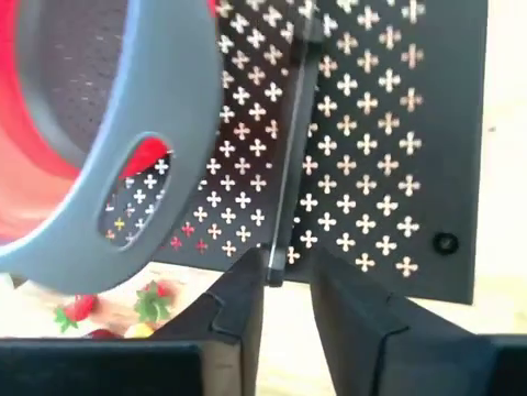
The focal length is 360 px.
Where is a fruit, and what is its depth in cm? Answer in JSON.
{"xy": [70, 314], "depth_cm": 40.5}
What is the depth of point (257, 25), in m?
0.15
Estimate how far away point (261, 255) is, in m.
0.10
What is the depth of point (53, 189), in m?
0.17
